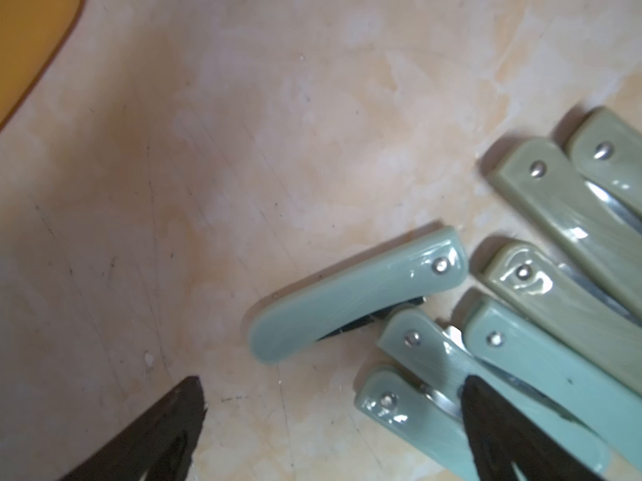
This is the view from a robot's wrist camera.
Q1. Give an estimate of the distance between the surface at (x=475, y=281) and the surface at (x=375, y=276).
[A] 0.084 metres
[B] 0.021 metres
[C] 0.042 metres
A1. C

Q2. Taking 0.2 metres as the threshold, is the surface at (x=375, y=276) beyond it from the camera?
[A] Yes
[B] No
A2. B

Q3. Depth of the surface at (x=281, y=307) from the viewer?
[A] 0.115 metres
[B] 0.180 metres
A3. A

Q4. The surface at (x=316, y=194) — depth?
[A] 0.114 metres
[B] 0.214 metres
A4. A

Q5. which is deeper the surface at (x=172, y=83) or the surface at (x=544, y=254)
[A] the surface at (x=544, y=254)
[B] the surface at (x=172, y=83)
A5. B

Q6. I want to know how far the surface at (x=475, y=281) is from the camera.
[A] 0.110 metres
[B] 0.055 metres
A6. A

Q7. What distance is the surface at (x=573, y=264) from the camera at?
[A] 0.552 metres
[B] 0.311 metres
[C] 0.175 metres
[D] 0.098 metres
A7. D

